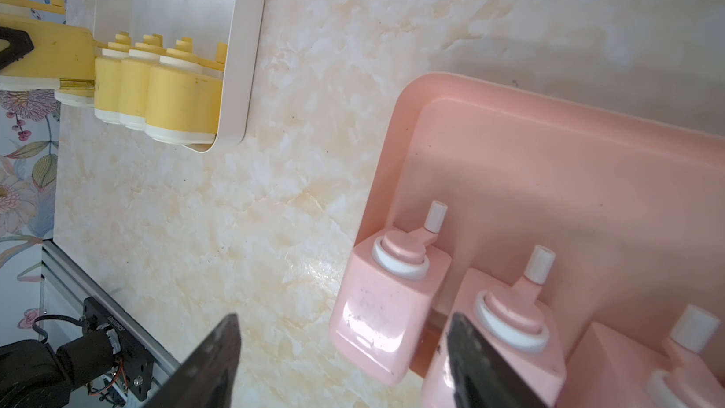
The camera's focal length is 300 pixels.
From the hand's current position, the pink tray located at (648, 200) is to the right.
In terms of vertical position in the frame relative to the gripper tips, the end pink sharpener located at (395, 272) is further up.
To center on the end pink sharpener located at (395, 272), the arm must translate right.
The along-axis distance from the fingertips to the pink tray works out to 8 cm.
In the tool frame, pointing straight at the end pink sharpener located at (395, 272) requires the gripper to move down.
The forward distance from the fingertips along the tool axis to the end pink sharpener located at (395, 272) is 6 cm.
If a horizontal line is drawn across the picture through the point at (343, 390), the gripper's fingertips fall above it.
